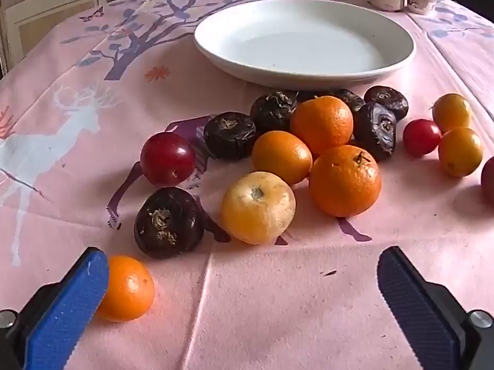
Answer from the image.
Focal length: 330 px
> Which way across the photo must the dark chestnut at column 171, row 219 be dragged so that it reaches the big orange at column 346, row 182? Answer right or left.
right
> Imagine someone sliding the big orange at column 346, row 182 over to the small orange mandarin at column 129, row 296. Right or left, in the image?
left
> To get the dark chestnut onto the white plate at column 277, row 43, is the required image direction down or up?
up
> would the big orange at column 346, row 182 travel farther from the camera or closer to it on its way to the white plate at column 277, row 43?
farther
> Toward the small orange mandarin, does the big orange at column 346, row 182 need to move up or down in the image?
down
> Moving the white plate at column 277, row 43 toward the dark chestnut: is that a move to the left or to the right in this view?
left
